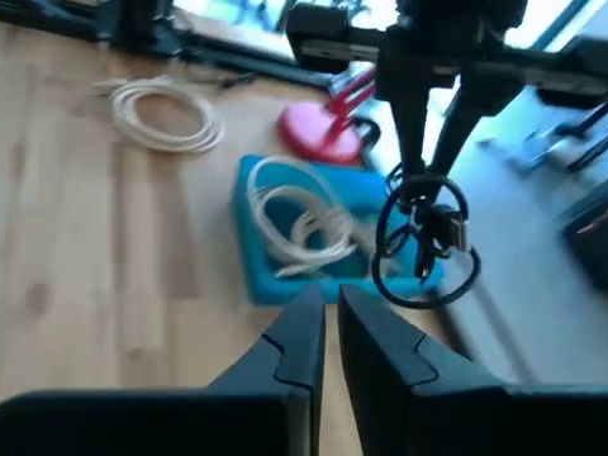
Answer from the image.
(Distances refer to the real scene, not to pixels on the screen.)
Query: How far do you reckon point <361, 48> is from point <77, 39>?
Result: 571mm
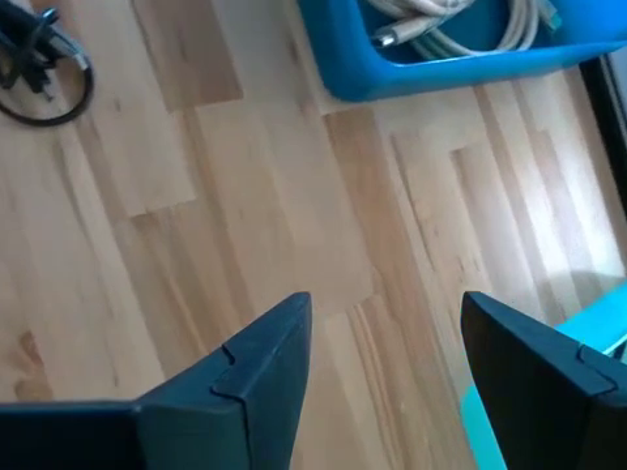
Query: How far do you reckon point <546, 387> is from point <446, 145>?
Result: 262mm
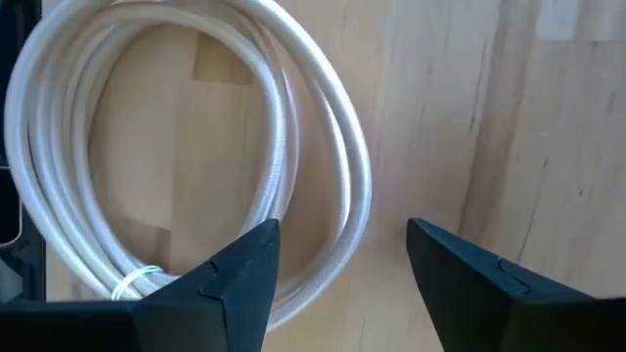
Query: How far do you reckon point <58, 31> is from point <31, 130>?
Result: 42mm
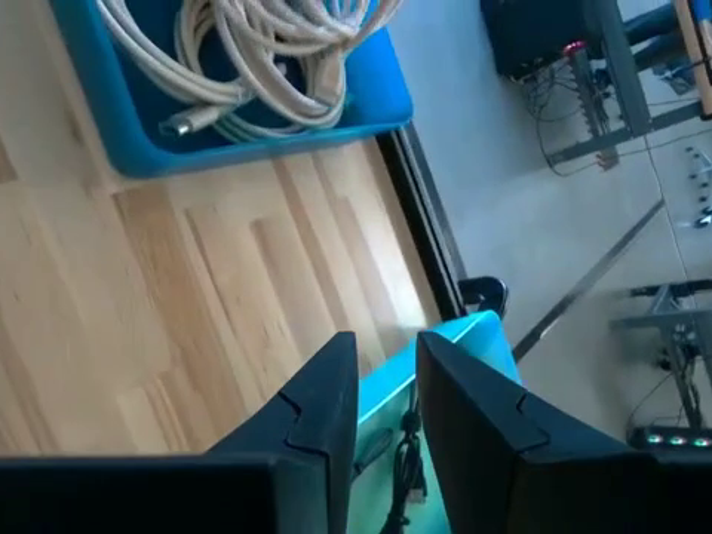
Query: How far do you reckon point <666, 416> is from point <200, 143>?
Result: 3802mm
